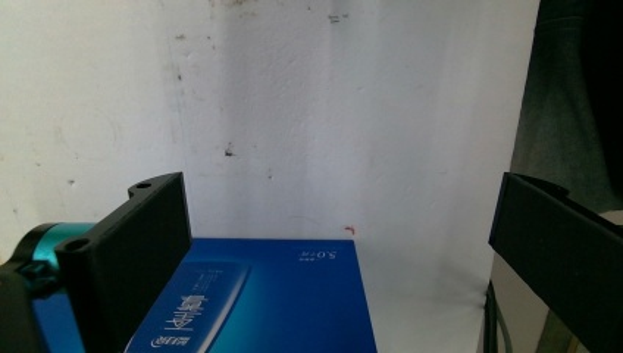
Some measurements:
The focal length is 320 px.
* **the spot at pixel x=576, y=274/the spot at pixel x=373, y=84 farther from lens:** The spot at pixel x=373, y=84.
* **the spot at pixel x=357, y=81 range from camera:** 0.270 metres.
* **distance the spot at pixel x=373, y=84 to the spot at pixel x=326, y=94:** 0.041 metres.
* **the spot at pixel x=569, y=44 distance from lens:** 0.340 metres.
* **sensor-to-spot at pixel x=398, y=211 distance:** 0.305 metres.
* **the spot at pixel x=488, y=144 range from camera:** 0.286 metres.
